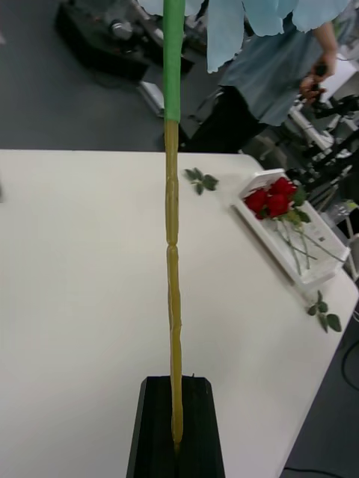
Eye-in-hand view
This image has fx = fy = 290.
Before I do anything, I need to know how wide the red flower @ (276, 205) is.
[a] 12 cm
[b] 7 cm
[b]
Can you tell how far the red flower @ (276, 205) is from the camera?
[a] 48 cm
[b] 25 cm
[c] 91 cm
[c]
